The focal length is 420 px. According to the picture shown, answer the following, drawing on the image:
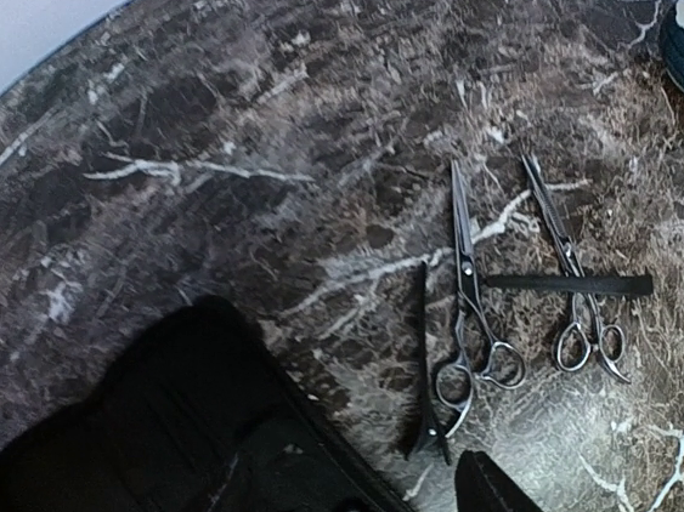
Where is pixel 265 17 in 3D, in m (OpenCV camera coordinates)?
(-0.064, -0.198, 0.303)

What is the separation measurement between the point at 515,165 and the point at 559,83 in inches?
3.89

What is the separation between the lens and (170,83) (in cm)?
28.6

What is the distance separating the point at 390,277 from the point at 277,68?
0.576ft

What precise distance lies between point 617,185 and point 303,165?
230mm

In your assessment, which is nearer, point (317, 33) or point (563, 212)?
point (563, 212)

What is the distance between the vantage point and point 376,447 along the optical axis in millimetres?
216

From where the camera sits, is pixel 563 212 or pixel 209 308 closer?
pixel 209 308

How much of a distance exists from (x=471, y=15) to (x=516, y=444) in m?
0.331

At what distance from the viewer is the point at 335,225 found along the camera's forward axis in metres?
0.252

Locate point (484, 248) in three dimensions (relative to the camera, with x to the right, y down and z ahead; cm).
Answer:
(8.8, -0.5, 24.7)

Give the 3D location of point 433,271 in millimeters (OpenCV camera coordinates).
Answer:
(54, 9, 244)

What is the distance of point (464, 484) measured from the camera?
7.4 centimetres

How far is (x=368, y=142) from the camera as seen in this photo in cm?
26.8

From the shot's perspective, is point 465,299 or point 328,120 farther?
point 328,120

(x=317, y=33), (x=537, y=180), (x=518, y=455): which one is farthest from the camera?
(x=317, y=33)

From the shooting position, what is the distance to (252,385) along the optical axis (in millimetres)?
211

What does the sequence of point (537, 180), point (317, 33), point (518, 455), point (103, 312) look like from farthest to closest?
point (317, 33), point (537, 180), point (103, 312), point (518, 455)

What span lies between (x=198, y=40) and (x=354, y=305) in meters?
0.248

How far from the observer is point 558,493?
8.01 inches

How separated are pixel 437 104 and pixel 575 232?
13.0 cm

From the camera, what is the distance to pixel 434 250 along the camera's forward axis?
0.247 metres

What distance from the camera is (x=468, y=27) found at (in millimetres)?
300
